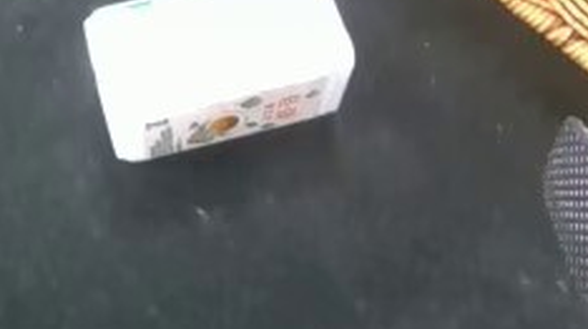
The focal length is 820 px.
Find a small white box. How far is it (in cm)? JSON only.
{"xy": [224, 56], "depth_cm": 26.0}
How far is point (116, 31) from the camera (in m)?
0.262
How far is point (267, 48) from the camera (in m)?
0.262
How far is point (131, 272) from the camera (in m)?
0.273
